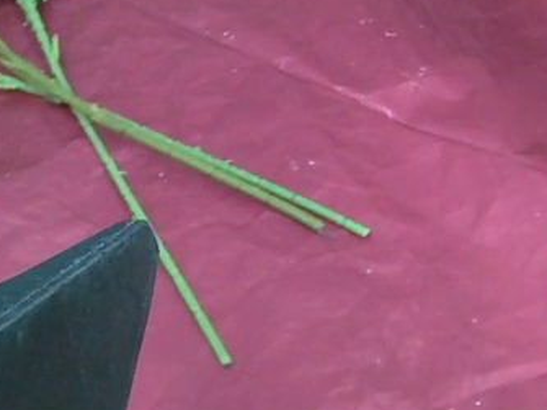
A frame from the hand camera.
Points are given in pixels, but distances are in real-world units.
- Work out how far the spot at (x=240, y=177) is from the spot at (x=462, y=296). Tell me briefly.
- That's roughly 134 millimeters.
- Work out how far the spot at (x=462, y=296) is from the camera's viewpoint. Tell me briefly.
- Its depth is about 353 millimeters.
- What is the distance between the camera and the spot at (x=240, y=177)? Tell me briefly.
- About 389 millimeters from the camera.
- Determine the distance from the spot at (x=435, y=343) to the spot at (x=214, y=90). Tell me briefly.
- 195 millimeters or so.
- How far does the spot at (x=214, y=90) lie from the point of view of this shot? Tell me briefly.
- Approximately 424 millimeters.
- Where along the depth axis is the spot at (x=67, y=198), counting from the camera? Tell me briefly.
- It's roughly 387 millimeters from the lens.
